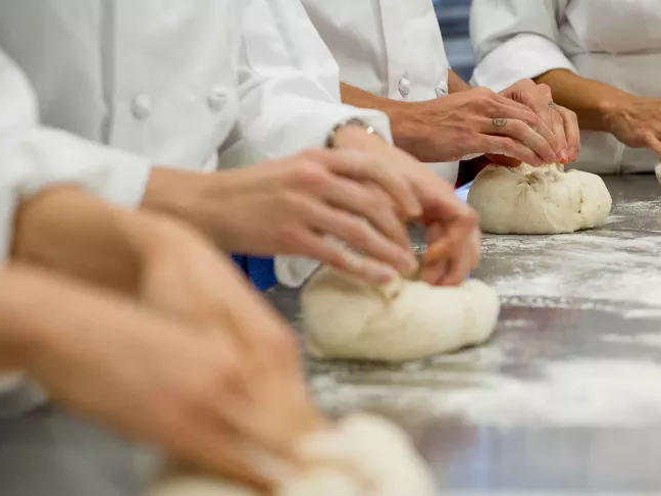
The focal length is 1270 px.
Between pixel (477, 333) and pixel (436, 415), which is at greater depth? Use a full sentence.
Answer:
Comparing pixel (477, 333) with pixel (436, 415), the object at greater depth is pixel (477, 333).
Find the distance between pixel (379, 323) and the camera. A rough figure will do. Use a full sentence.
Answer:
The z-distance from the camera to pixel (379, 323) is 1044 mm.
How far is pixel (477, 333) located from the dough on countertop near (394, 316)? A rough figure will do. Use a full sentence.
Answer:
The distance of pixel (477, 333) from the dough on countertop near (394, 316) is about 86 mm.
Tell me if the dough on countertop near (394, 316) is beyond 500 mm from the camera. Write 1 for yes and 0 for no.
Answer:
1
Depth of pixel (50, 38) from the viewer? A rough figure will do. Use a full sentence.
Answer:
Seen from the camera, pixel (50, 38) lies at a depth of 1064 mm.
